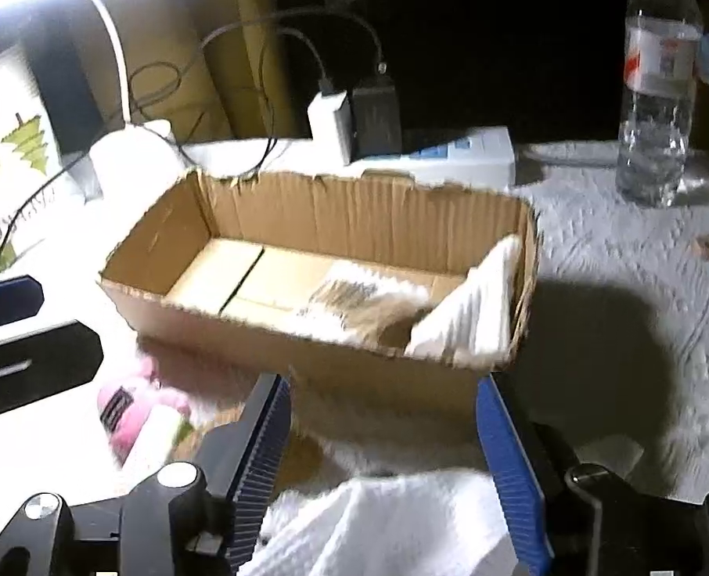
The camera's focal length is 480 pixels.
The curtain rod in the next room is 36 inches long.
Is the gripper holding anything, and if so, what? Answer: Nothing is gripped between its open jaws
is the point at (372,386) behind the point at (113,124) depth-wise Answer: no
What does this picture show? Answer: A robot gripper faces an open cardboard box on a white-covered table, with cloths, a pink toy-like item, a plastic bottle and a power strip with plugs around it.
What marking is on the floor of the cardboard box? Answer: A dark straight line
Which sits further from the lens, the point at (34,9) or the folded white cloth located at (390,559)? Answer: The point at (34,9) is farther.
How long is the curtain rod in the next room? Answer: The curtain rod in the next room is 36 inches long.
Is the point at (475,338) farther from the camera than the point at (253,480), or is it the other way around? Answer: The point at (475,338), I'd say.
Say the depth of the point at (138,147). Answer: Close to 16.5 inches.
